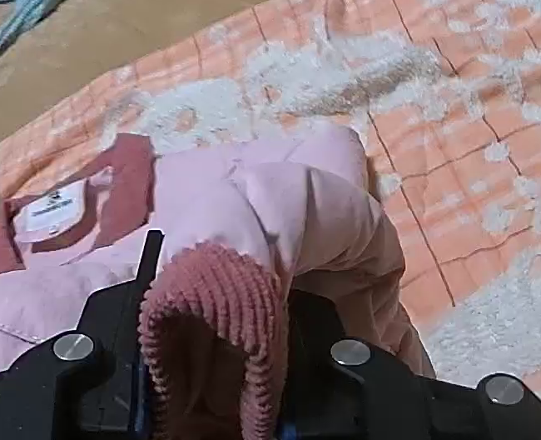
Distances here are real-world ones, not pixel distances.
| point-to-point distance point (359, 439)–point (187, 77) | 51.1 centimetres. |
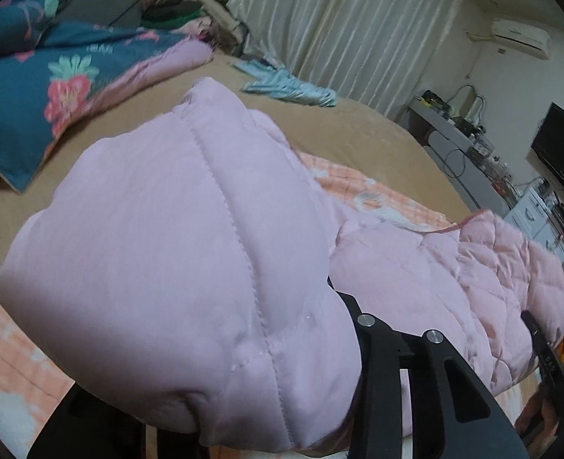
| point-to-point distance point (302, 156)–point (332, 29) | 221.0 centimetres. |
